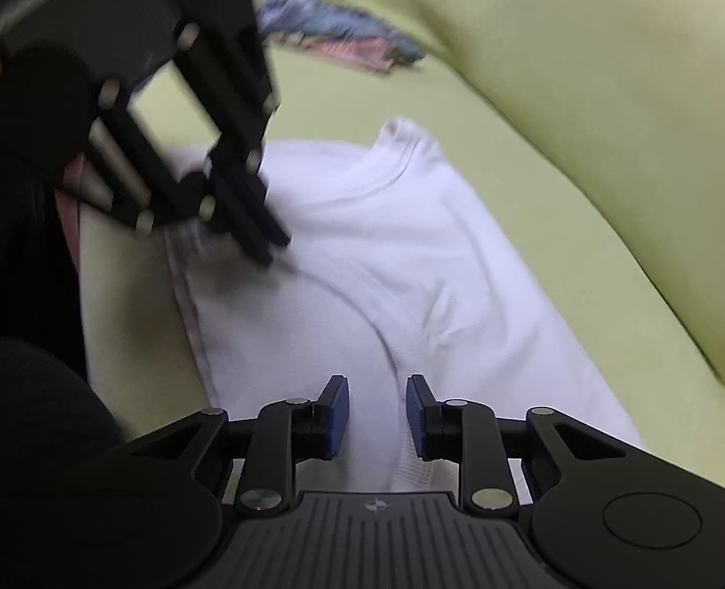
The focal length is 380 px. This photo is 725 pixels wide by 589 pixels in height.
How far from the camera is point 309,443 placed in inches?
3.82

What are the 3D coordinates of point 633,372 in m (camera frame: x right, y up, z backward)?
(0.311, -0.090, -0.360)

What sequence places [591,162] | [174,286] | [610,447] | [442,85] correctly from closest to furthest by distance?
[610,447], [174,286], [591,162], [442,85]

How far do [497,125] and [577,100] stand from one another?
16.8 centimetres

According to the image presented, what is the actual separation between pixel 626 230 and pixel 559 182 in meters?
0.129

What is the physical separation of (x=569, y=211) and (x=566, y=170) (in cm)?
6.6

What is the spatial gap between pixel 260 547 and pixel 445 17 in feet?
2.543

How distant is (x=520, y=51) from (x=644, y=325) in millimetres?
448

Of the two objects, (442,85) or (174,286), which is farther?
(442,85)

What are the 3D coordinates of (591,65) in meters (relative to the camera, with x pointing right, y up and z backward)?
(0.317, 0.321, -0.399)

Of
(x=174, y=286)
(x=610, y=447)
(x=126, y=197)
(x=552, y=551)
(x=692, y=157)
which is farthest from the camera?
(x=692, y=157)

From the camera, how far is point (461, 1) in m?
0.531

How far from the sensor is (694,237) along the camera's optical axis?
0.351 m

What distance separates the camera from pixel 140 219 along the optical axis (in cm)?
20.4

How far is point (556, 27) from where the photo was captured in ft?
1.377

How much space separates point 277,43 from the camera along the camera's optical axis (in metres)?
0.563

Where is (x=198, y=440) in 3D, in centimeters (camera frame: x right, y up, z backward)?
(-3.5, -3.1, -7.4)

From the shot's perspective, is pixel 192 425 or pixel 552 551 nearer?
pixel 552 551

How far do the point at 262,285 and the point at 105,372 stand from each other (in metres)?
0.129

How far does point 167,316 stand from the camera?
0.795 ft

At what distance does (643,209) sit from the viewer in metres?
0.404

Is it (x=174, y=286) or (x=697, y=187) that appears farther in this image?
(x=697, y=187)

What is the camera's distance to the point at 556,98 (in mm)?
461
